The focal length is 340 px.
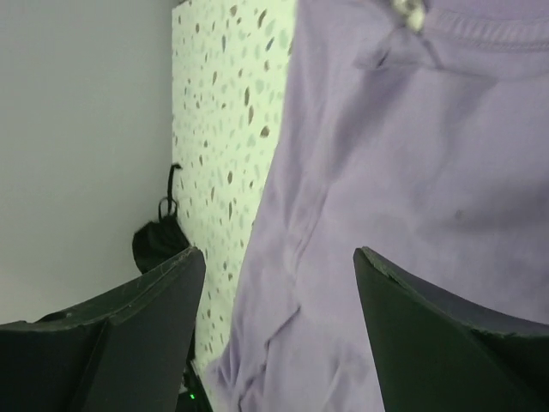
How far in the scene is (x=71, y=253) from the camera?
0.735 meters

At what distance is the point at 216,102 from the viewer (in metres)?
0.458

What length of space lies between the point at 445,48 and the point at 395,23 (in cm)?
4.0

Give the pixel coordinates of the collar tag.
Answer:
(412,11)

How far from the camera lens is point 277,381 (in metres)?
0.374

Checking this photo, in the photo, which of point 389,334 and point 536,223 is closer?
point 389,334

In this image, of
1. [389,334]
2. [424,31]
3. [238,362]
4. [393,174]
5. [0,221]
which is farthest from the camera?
[0,221]

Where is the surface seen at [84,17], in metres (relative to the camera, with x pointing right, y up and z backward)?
(-0.353, 0.347, -0.597)

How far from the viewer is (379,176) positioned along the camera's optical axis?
0.212m

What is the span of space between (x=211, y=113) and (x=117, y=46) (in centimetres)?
31.5

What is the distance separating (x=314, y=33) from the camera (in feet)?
0.836

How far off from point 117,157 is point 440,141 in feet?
2.260

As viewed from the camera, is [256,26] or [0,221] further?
[0,221]

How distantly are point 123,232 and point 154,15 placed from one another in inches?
18.16

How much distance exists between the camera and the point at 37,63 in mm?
588

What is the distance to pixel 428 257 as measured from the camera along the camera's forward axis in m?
0.186

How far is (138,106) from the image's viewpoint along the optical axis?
689 millimetres

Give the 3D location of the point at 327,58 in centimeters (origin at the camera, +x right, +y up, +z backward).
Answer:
(3.3, 11.1, -24.4)
